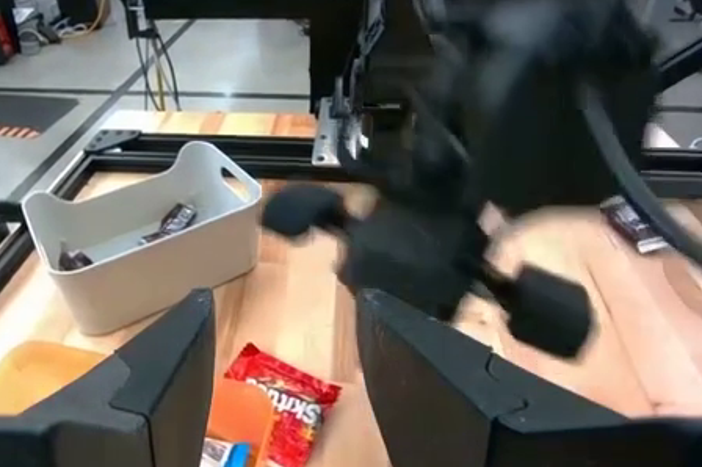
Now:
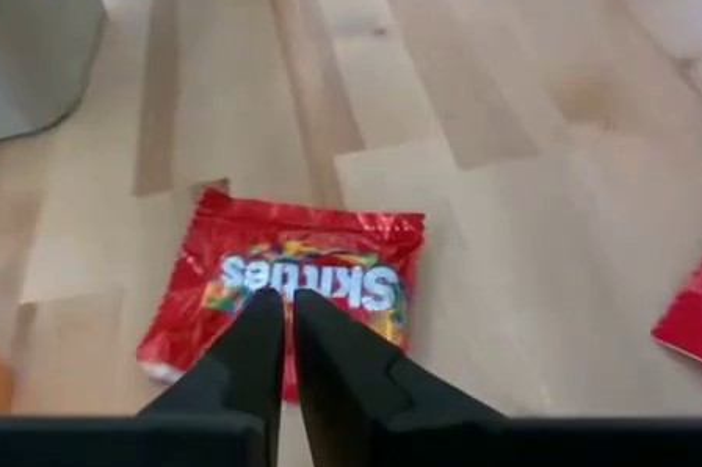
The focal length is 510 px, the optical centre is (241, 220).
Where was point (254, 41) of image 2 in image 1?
hidden
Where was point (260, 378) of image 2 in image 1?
on the gripper
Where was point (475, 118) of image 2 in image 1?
hidden
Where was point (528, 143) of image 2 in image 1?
hidden
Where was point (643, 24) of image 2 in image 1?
[635, 371]
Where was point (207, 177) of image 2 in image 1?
hidden
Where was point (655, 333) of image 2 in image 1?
out of view
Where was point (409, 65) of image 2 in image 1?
[499, 350]
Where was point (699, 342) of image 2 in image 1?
out of view
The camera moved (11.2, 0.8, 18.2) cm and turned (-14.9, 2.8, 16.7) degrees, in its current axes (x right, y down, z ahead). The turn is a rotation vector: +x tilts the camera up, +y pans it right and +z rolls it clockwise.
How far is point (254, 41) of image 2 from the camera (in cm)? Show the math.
In image 1: hidden, so can't triangulate
Estimated depth ≈ 26.4 cm
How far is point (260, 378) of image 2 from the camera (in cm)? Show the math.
In image 1: it moves with the camera, so can't triangulate
Estimated depth ≈ 6.7 cm
